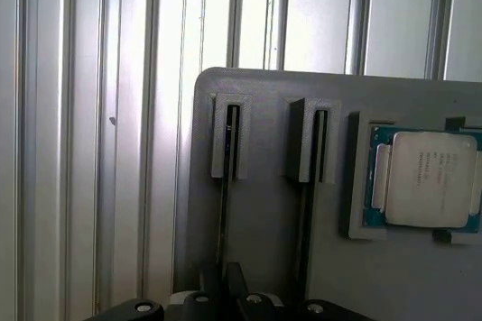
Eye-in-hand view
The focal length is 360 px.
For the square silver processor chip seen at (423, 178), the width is 38 mm.
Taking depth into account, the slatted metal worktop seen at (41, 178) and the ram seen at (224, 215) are 93 mm apart.
